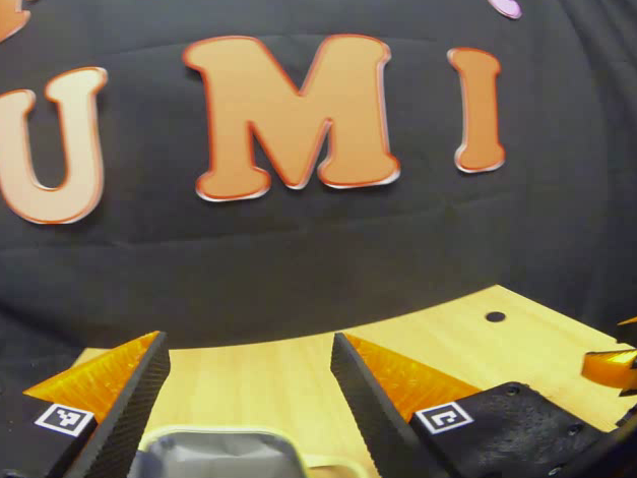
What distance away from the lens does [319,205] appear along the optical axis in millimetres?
608

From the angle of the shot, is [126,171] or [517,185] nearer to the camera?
[126,171]

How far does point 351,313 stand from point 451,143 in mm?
480

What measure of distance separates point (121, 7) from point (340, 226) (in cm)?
64.3

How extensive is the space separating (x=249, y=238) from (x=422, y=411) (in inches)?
21.67

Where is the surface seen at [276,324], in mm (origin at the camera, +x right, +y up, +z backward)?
(-86, -220, -704)

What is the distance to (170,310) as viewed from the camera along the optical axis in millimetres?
624

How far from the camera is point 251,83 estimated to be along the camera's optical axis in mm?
479

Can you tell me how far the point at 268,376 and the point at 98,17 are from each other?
870 mm

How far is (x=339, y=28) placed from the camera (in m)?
0.474

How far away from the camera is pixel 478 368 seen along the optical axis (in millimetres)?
572

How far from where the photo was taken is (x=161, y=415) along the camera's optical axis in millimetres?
474

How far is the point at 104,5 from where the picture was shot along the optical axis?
1.120 ft

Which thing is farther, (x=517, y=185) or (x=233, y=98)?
(x=517, y=185)

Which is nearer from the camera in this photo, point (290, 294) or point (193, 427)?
point (193, 427)

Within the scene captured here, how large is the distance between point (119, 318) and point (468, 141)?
88.8cm

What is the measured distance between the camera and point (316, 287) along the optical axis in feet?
2.249

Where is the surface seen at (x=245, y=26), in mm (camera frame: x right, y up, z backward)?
(-108, 415, -441)

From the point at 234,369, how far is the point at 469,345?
1.716ft

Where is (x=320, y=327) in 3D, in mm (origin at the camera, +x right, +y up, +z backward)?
(12, -236, -737)

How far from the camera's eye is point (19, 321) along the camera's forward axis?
518mm
